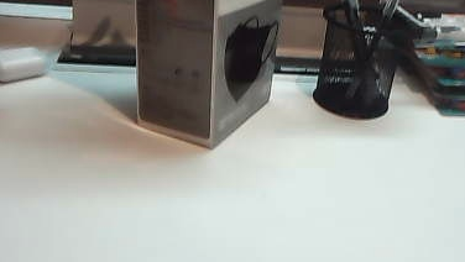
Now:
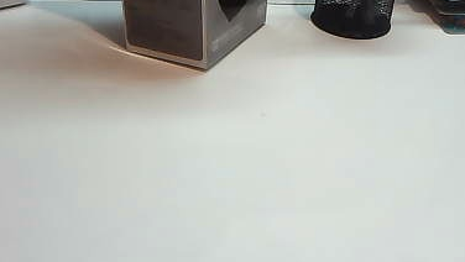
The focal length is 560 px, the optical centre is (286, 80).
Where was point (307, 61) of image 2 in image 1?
[308, 141]
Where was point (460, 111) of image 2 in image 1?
[452, 199]
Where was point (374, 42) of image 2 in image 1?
[372, 122]
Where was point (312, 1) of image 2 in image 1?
[314, 79]
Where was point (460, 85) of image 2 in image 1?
[453, 171]
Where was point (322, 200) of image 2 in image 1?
out of view
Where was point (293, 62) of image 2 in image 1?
[295, 142]
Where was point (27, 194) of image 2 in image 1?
out of view
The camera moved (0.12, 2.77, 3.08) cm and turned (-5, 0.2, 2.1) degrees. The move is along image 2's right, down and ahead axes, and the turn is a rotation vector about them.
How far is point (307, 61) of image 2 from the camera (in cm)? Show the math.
Same point in image 1: (308, 141)
Lens distortion: small
With the camera's turn undone = (308, 141) rotated by (5, -0.2, -2.1) degrees = (307, 91)
Parallax in y = 91 - 61 = 30 px
Pixels from centre = 91 - 80 = 11 px
Depth = (focal length * move down - pixels from centre * move ahead) / parallax = (560 * 2.77 - 11 * 3.08) / 30 = (1551.2 - 33.88) / 30 = 1517.32 / 30 = 50.6 cm
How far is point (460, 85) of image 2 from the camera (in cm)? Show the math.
Same point in image 1: (453, 171)
Lens distortion: small
With the camera's turn undone = (453, 171) rotated by (5, -0.2, -2.1) degrees = (452, 115)
Parallax in y = 115 - 85 = 30 px
Pixels from centre = 115 - 80 = 35 px
Depth = (focal length * move down - pixels from centre * move ahead) / parallax = (560 * 2.77 - 35 * 3.08) / 30 = (1551.2 - 107.8) / 30 = 1443.4 / 30 = 48.1 cm
